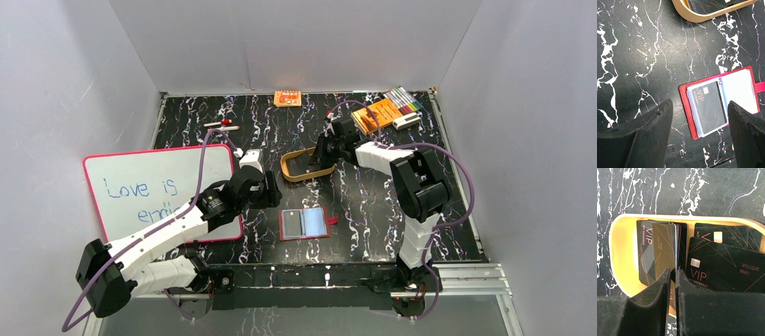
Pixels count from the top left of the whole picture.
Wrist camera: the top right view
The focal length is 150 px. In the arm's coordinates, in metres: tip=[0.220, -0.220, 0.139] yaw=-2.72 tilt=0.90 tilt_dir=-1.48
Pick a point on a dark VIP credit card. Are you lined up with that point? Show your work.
Dark VIP credit card: pixel (710, 105)
Going straight down, the gripper lands at: (673, 92)
Offset right in the picture ≈ 0.065 m
Offset up in the picture ≈ -0.023 m
Picture right, in the arm's axes = (cos(yaw), sin(yaw)) = (cos(-2.72), sin(-2.72)) = (-0.912, -0.409)
Picture up, in the arm's axes = (-sin(yaw), cos(yaw)) = (0.409, -0.912)
Move = offset right * picture right + offset up * picture up = 0.065 * (-0.912, -0.409) + (-0.023) * (0.409, -0.912) = (-0.069, -0.006) m
New position = tip + move = (0.220, -0.220) + (-0.069, -0.006) = (0.151, -0.226) m
Length of the move = sqrt((-0.069)^2 + (-0.006)^2) = 0.069 m
Lined up (within 0.02 m)? 0.069 >= 0.02, so no
